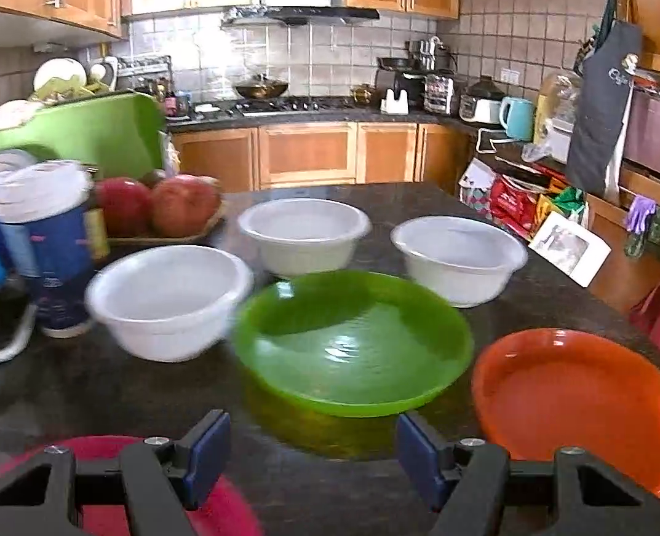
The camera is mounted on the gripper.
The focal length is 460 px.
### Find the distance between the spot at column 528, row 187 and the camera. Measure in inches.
85.3 in

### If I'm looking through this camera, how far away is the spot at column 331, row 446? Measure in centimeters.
28.5 cm

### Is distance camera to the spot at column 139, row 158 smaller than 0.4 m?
No

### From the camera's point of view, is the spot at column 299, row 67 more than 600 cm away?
No

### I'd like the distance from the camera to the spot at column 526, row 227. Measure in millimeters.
2211 mm

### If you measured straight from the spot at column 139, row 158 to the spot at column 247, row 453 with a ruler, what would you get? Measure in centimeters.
56.4 cm

